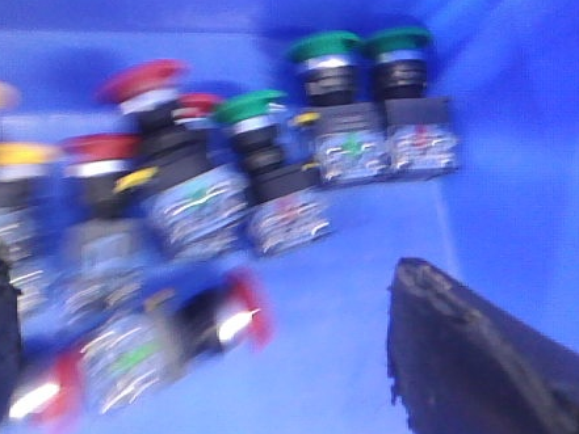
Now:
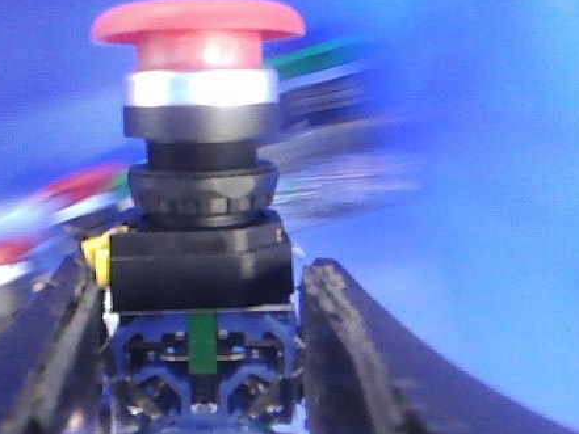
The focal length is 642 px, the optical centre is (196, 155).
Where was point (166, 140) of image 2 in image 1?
moved
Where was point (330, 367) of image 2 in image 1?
on the gripper
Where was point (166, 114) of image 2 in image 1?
moved
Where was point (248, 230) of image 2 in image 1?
moved
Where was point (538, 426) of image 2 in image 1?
on the gripper
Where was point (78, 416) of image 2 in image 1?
on the gripper
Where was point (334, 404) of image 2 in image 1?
on the gripper
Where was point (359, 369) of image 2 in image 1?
on the gripper
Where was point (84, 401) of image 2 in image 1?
on the gripper
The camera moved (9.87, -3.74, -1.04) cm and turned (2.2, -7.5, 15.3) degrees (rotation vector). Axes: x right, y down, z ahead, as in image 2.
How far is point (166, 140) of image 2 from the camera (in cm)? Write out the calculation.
Match in image 1: it moved, so can't triangulate
Depth ≈ 11.0 cm
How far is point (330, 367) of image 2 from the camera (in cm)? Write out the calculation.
Match in image 1: it moves with the camera, so can't triangulate
Depth ≈ 9.5 cm
